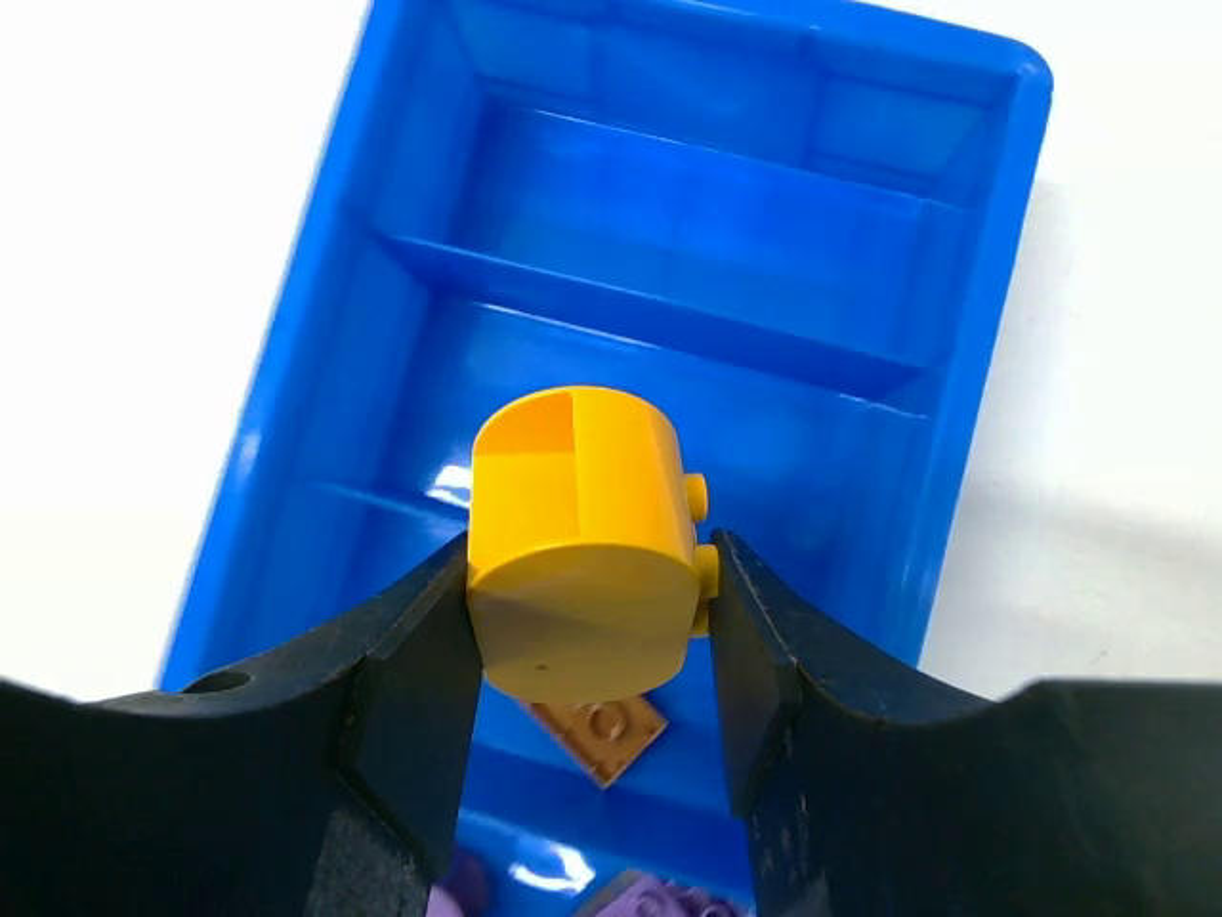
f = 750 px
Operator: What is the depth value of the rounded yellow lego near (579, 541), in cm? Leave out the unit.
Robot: 11.1
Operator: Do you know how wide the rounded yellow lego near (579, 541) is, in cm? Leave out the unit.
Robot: 3.7
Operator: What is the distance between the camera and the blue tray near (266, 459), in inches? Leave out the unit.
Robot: 8.3
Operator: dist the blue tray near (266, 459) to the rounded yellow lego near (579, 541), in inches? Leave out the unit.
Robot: 5.5
